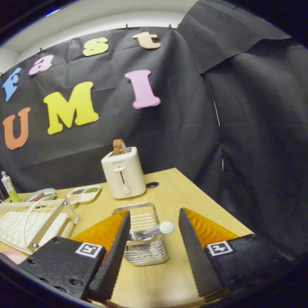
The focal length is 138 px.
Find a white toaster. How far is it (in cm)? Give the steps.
Location: (123, 173)
Endpoints: (105, 178), (142, 168)
Apparent span = √((142 - 105)² + (178 - 168)²) = 38 px
Real span ≈ 11.8 cm
Depth = focal length · real span / apparent span = 138 · 11.8 / 38 = 42.9 cm
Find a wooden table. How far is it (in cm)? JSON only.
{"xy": [176, 184], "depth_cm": 45.9}
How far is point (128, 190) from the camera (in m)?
0.41
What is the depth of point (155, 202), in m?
0.37
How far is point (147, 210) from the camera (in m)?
0.33
